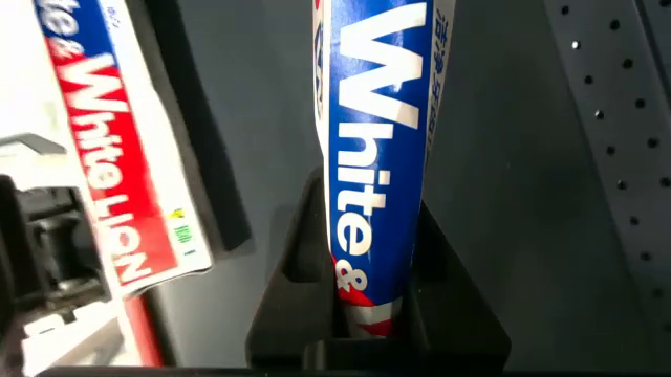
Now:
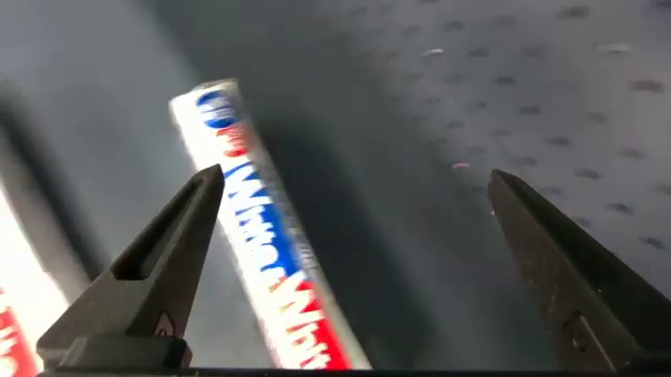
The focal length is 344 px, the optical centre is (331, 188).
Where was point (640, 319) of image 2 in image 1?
on the gripper
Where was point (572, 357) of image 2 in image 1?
on the gripper
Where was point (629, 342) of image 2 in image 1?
on the gripper
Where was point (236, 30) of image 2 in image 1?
out of view
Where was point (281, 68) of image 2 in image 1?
out of view
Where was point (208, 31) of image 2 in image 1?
out of view
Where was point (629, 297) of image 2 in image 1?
on the gripper
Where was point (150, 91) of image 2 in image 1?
out of view
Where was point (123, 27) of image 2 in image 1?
out of view
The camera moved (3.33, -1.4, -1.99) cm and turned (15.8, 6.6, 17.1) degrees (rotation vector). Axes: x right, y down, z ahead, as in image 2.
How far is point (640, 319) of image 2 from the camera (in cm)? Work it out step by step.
In image 1: it moves with the camera, so can't triangulate
Estimated depth ≈ 6.4 cm
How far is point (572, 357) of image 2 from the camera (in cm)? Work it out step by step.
In image 1: it moves with the camera, so can't triangulate
Estimated depth ≈ 7.7 cm
